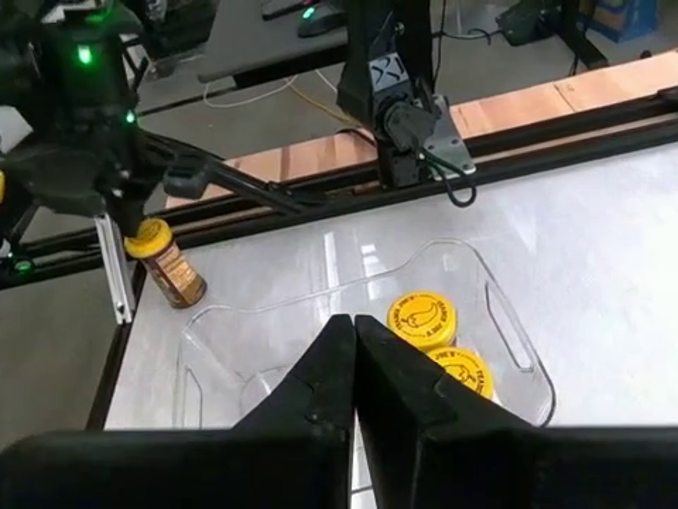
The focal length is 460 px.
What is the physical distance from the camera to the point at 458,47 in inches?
98.52

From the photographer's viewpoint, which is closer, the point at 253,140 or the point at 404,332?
the point at 404,332

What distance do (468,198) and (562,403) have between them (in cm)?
25.8

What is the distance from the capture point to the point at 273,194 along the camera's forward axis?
0.560 m

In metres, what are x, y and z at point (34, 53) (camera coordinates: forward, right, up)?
(0.316, -0.220, 0.145)

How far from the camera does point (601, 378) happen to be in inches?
15.25

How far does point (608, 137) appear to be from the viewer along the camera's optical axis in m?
0.559

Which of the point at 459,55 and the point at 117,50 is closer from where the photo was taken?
the point at 117,50

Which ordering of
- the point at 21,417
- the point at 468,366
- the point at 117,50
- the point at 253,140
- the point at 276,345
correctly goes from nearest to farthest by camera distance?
the point at 468,366, the point at 117,50, the point at 276,345, the point at 21,417, the point at 253,140

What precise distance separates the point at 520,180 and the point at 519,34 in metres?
2.250

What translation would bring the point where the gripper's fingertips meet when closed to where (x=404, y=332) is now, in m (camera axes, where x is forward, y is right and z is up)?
(0.217, 0.042, -0.036)

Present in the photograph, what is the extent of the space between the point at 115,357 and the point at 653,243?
22.84 inches

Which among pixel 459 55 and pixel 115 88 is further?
pixel 459 55

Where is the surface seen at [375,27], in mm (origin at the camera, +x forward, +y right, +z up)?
(449, 34, 221)

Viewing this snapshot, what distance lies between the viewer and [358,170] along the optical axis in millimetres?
615

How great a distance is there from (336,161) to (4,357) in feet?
5.756

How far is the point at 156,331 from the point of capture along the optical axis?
0.526m

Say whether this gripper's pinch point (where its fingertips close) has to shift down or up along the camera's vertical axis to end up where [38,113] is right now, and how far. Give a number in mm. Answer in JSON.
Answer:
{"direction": "up", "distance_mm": 130}

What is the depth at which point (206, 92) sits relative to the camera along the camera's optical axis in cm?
270.1

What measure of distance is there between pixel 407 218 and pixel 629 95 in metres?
0.338

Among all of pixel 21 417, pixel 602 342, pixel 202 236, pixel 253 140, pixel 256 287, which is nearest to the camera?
pixel 602 342

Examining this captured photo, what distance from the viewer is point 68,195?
12.88 inches

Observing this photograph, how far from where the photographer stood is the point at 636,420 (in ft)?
1.181

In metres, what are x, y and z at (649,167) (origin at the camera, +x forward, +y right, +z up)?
(0.528, 0.344, 0.097)

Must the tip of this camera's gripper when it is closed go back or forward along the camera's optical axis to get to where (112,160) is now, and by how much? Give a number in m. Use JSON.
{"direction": "forward", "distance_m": 0.253}

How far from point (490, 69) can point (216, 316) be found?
2199mm

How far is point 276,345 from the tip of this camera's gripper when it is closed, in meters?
0.379
